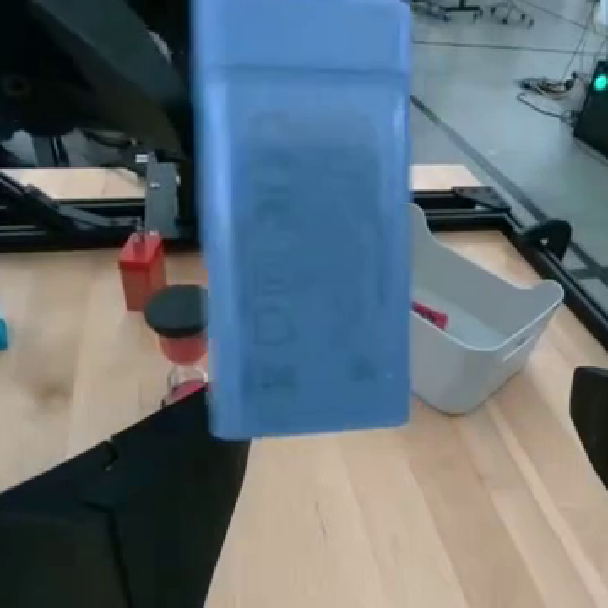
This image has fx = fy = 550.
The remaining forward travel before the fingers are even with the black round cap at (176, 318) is 22.9 cm.
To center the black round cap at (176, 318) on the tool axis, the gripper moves 13.3 cm to the left and 7.8 cm down.
